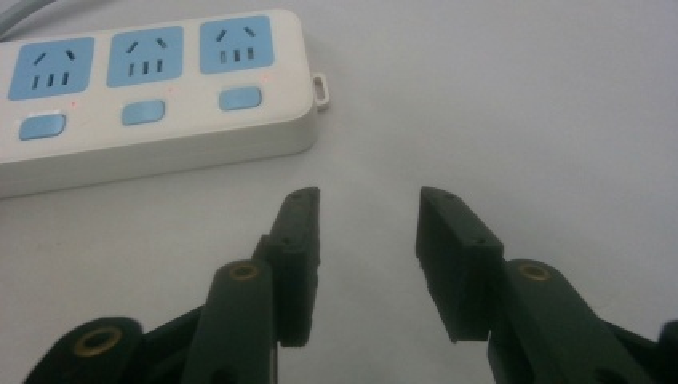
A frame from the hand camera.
**Question:** Tell me how far into the scene the power strip at [160, 88] sits, measured from the camera. Roughly is fine.
**Answer:** approx. 0.15 metres

**Question:** Hey, which is nearer the camera, the spot at [247, 248] or the spot at [506, 124]?
**Answer:** the spot at [247, 248]

**Question:** What's the depth of the spot at [200, 64] in this frame? Roughly is fine.
**Answer:** approx. 0.16 metres

**Question:** How far off is the spot at [99, 210] from whoever took this picture? Roughly is fine.
**Answer:** approx. 0.16 metres

**Question:** So how far away from us is the spot at [239, 124] in this picture? Roughly is fine.
**Answer:** approx. 0.15 metres

**Question:** What distance separates the spot at [653, 234] from the camera? Roughly is fine.
**Answer:** approx. 0.16 metres

